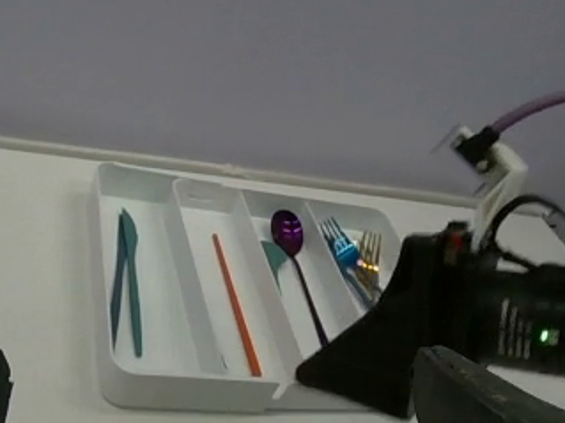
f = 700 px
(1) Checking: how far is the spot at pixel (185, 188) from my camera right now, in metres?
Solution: About 0.730 m.
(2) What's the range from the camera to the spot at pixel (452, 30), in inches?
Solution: I'd estimate 33.2 in.
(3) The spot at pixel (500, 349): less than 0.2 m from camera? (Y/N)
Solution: N
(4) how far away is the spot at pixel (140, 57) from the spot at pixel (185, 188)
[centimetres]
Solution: It comes to 14.7 cm.
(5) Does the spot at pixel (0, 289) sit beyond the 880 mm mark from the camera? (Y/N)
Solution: N
